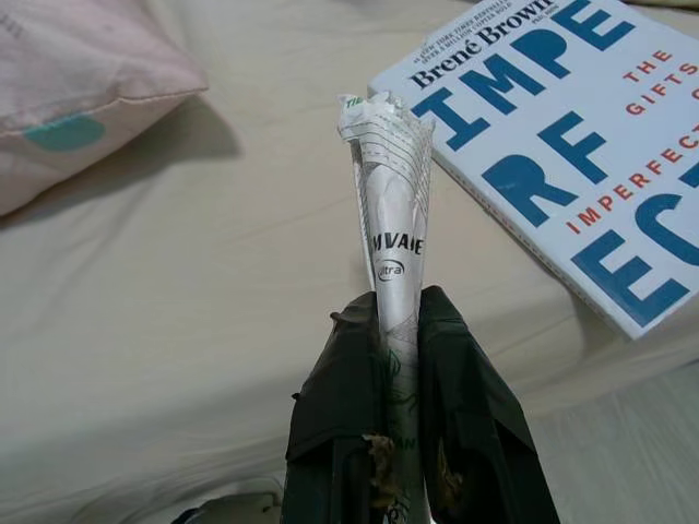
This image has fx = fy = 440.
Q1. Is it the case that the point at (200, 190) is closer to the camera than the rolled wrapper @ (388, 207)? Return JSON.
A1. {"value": false}

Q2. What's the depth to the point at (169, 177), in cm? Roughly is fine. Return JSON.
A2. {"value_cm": 27}

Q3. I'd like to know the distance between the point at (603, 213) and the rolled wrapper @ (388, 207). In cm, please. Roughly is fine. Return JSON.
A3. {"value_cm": 16}

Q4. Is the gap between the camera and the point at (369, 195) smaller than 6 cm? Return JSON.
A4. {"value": false}

